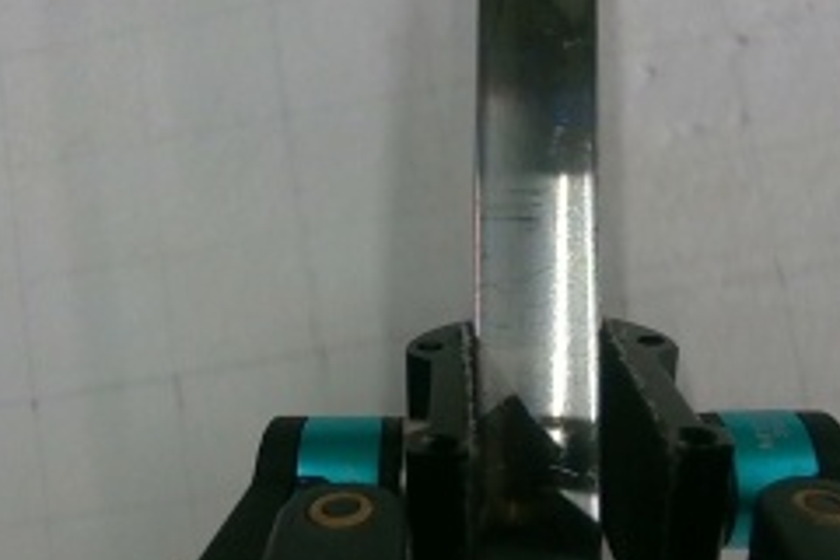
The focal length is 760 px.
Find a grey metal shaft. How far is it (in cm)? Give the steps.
Pixel: (533, 551)
Edge pixels: (477, 306), (596, 306)
Size in pixels = 596 − 477 = 119 px
True size ≈ 1.4 cm
Distance = focal length × true size ÷ size in pixels = 760 × 1.4 ÷ 119 = 8.9 cm
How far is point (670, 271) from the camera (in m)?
0.116
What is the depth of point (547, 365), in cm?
9.1
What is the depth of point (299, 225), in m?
0.122
